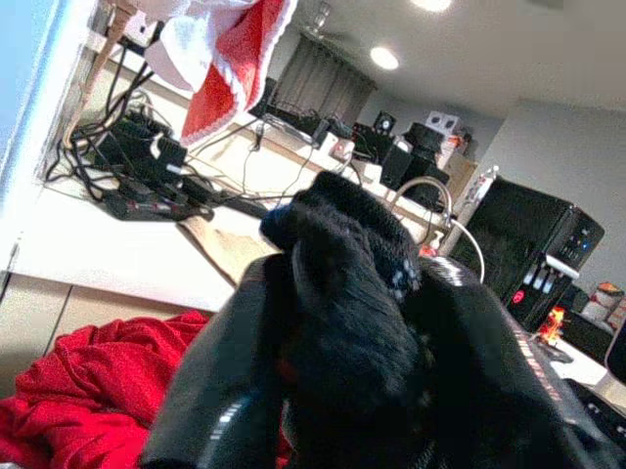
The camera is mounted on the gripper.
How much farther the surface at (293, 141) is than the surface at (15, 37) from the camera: 0.836m.
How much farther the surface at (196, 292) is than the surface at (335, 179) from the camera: 0.457m.
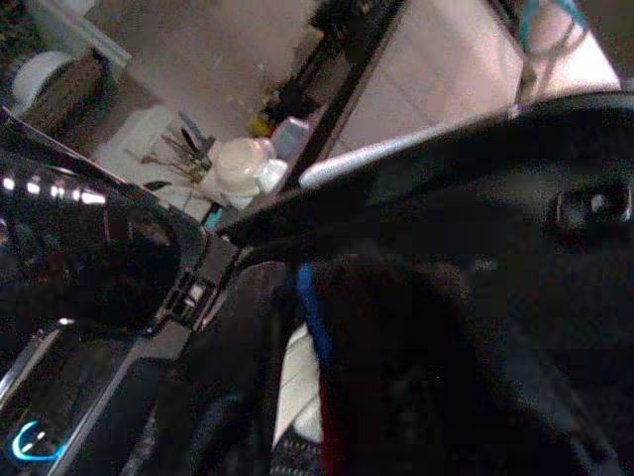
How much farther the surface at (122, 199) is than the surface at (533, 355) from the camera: 0.293m.
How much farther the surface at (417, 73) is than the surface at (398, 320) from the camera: 0.926m.
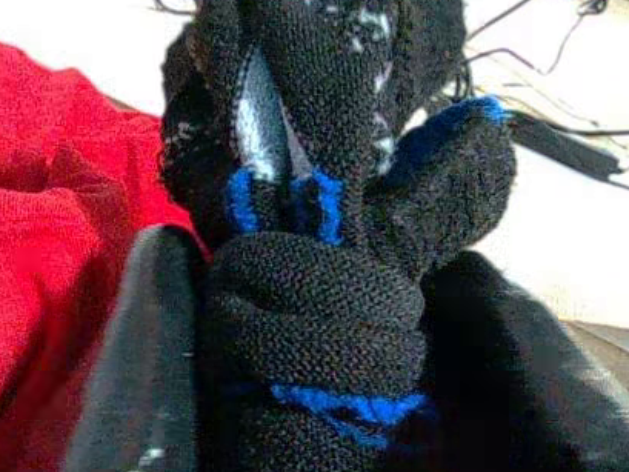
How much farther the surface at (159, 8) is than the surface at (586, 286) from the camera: 0.197m.
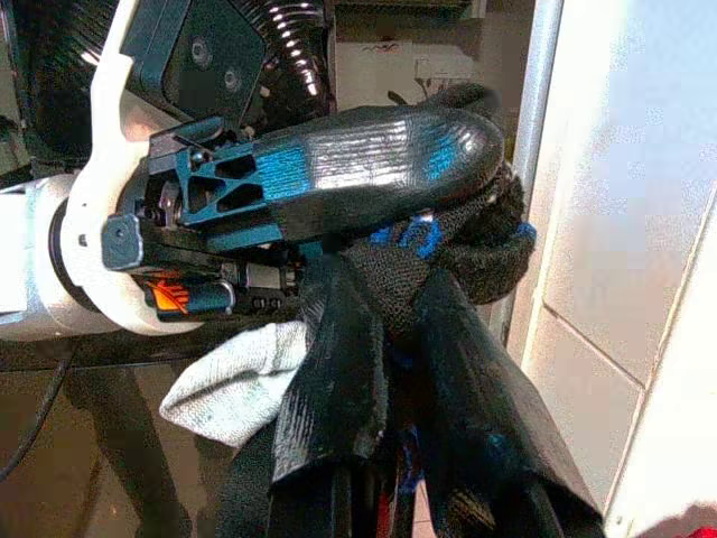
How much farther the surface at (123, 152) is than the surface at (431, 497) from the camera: 0.066m.
